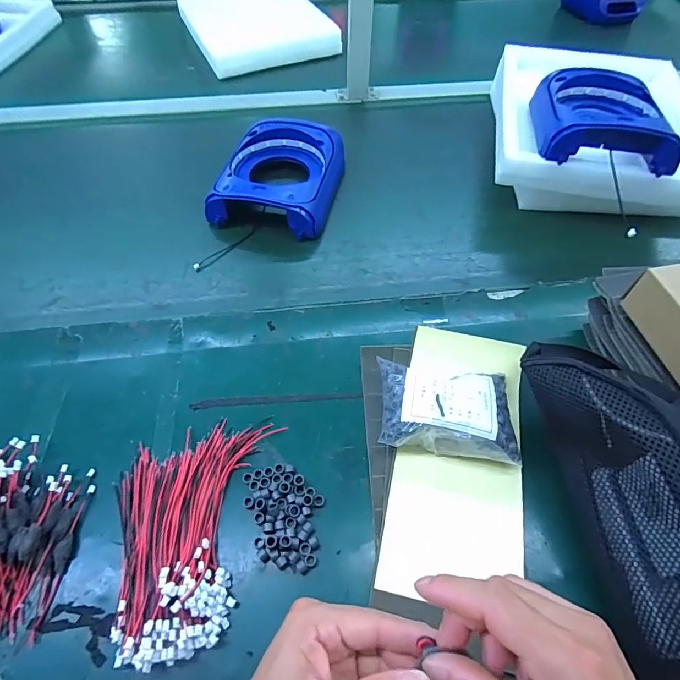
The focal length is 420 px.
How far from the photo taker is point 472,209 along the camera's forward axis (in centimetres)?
65.0

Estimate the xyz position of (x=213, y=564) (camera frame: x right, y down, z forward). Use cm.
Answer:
(-10.6, 18.8, 34.9)

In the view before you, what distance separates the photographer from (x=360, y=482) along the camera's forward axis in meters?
0.402

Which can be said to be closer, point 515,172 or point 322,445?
point 322,445

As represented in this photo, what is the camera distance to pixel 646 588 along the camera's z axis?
31.3cm

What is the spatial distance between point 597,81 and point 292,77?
57.4cm

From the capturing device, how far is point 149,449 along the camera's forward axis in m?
0.418

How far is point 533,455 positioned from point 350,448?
0.180 m

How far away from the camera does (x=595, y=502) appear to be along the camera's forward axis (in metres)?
0.351

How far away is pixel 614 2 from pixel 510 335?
0.949m

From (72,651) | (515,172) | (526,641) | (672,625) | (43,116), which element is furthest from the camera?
(43,116)

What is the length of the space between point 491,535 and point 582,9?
1.193 m

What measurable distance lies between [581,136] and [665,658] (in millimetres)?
539

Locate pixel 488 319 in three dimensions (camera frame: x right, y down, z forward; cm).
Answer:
(18.3, -2.5, 51.0)

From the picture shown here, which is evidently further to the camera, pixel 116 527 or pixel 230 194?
pixel 230 194

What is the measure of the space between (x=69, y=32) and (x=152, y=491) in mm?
1115

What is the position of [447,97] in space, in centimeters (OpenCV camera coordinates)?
(20.9, -47.4, 81.2)

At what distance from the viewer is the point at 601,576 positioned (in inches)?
13.36

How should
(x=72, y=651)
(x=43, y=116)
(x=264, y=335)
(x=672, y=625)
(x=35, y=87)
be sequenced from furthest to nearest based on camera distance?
(x=35, y=87) > (x=43, y=116) > (x=264, y=335) > (x=72, y=651) > (x=672, y=625)

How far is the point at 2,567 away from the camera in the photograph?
341 mm

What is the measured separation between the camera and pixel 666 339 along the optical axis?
389 millimetres

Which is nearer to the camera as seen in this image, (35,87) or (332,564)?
(332,564)

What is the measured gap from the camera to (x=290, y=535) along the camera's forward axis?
1.201ft
